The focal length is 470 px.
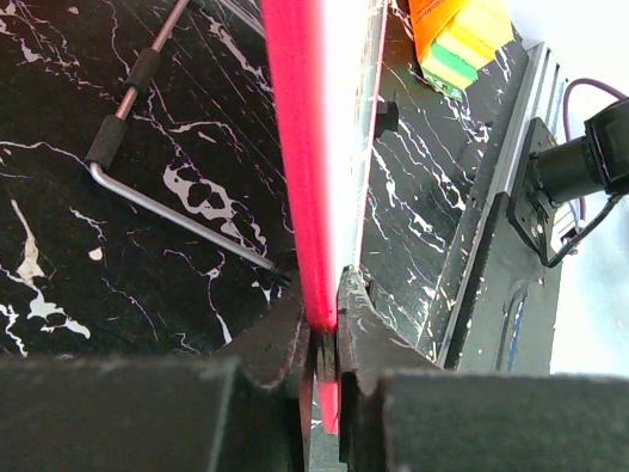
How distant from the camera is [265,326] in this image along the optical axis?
0.326 ft

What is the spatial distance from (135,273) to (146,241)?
1.6 cm

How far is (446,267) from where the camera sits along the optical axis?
0.38 m

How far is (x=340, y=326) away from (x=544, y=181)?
47.6cm

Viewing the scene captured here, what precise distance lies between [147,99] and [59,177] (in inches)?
2.54

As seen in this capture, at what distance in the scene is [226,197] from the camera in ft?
0.86

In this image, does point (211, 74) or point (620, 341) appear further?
point (620, 341)

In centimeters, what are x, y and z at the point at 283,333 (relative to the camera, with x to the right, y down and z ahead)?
(-0.6, 2.0, 9.6)

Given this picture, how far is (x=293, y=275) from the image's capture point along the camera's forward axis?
27.2 centimetres

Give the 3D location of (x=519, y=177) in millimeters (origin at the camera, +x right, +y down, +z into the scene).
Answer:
(221, -63, 490)

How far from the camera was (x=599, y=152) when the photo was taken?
44.6 centimetres

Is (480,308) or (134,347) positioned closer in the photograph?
(134,347)

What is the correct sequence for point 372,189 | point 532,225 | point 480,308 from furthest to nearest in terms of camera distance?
point 532,225
point 480,308
point 372,189

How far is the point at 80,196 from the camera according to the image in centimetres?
21.1

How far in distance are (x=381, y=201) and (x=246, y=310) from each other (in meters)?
0.14

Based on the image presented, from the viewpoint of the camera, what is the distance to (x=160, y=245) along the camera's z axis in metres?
0.23

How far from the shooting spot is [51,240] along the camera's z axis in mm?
199

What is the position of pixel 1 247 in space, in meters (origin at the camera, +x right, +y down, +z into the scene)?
(-0.124, 0.005, 0.187)

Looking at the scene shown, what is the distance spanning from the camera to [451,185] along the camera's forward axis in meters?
0.42

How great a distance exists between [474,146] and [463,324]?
19.3cm

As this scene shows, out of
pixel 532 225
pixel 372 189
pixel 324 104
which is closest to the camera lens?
pixel 324 104

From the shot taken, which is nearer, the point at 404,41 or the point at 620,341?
the point at 404,41
